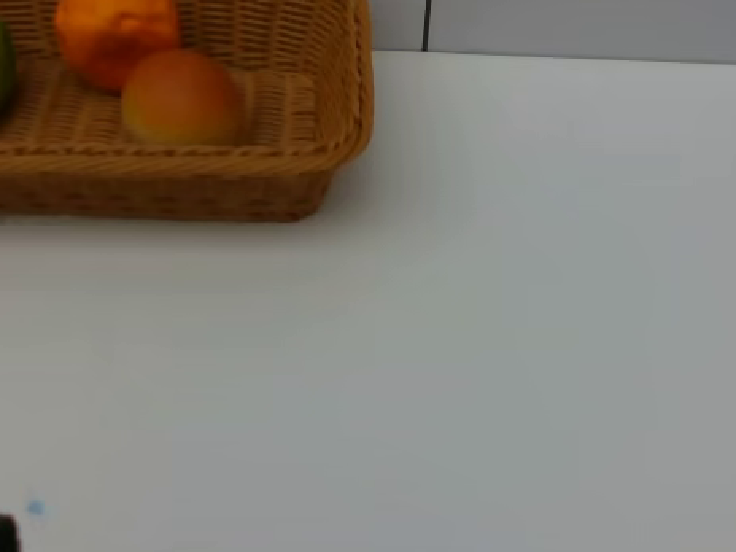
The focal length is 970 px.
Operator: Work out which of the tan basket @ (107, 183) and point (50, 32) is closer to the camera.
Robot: tan basket @ (107, 183)
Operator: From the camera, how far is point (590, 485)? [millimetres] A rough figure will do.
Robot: 430
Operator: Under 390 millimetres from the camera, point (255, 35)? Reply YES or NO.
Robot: NO
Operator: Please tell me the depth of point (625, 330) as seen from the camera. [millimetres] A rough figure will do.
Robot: 494
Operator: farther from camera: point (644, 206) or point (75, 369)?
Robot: point (644, 206)
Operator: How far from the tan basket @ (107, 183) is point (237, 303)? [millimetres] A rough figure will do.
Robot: 89
